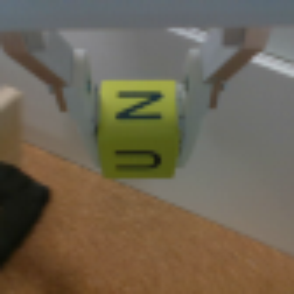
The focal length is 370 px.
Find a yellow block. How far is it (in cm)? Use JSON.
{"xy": [138, 134], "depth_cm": 17.4}
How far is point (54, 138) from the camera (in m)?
0.456
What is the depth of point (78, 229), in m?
0.408
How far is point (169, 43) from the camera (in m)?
0.329
